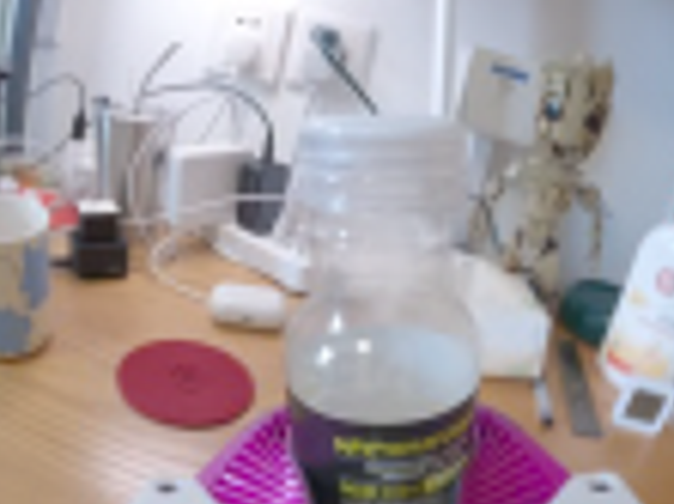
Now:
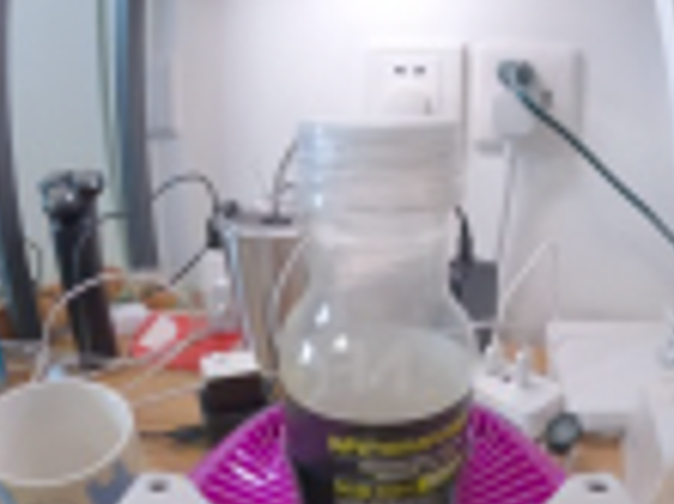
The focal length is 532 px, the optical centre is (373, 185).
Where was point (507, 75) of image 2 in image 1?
[317, 36]
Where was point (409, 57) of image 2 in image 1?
[249, 12]
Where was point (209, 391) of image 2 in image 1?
[81, 227]
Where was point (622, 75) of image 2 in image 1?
[403, 50]
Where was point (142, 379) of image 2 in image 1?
hidden
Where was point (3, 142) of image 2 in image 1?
out of view
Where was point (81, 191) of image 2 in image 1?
out of view
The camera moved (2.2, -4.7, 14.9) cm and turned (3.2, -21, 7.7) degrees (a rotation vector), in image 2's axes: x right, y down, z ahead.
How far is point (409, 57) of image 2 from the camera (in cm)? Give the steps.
Match in image 1: (249, 12)
Lens distortion: too large to triangulate
Depth by eye ≈ 42.8 cm
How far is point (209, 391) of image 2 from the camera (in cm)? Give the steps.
Match in image 1: (81, 227)
Lens distortion: too large to triangulate
Depth by eye ≈ 28.7 cm
